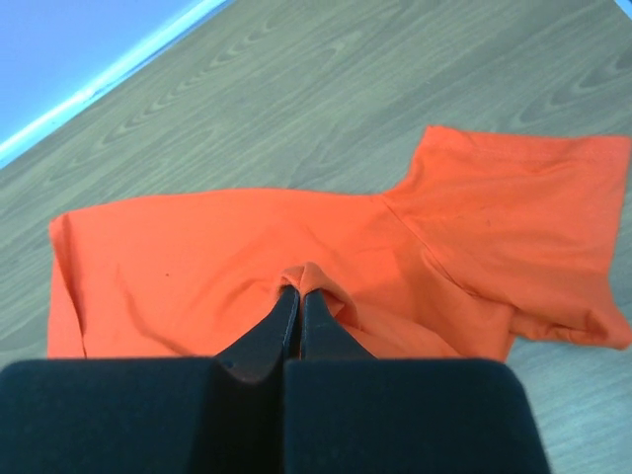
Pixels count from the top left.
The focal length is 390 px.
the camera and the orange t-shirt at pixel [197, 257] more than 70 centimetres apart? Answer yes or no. no
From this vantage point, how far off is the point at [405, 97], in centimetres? ~34.9 centimetres
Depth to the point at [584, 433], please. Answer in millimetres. ~260 millimetres
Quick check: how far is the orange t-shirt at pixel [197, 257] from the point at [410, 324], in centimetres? ~21.7 centimetres
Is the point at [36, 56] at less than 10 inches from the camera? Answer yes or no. no
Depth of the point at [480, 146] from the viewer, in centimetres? ~31.9 centimetres
